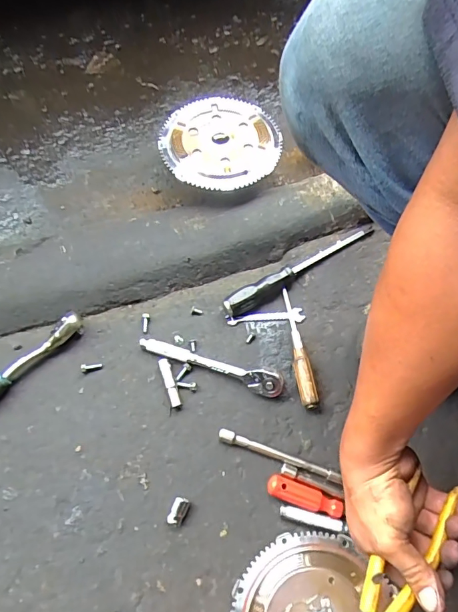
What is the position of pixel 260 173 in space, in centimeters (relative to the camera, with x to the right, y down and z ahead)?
(4.6, -19.1, 63.0)

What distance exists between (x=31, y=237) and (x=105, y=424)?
31.8 centimetres

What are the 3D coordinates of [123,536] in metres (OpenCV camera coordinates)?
(-0.123, 0.270, 0.516)

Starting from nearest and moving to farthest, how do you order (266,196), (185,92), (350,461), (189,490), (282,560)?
(350,461) → (282,560) → (189,490) → (266,196) → (185,92)

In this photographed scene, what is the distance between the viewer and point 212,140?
662mm

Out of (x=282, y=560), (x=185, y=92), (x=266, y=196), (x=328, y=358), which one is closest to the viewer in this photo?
(x=282, y=560)

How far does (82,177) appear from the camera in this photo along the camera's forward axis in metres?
0.73

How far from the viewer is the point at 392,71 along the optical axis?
0.24m

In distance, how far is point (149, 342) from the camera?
59.6cm

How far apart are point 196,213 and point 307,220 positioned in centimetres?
16.7

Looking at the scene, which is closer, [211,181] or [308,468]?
[308,468]

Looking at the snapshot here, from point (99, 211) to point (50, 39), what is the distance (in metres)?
0.43

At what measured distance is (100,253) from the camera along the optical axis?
0.63 metres

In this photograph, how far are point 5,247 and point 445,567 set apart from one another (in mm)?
676

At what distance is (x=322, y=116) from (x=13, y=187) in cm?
60.6

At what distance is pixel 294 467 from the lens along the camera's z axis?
535 millimetres

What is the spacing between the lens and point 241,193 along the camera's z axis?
0.64 meters

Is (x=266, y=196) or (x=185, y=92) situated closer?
(x=266, y=196)

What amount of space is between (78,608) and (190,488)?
0.17 meters

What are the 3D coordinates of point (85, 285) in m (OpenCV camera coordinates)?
(-0.200, -0.029, 0.617)

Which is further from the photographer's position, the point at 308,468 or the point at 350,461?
the point at 308,468

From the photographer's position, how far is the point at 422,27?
0.777 feet

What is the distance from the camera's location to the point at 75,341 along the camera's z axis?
0.60 metres
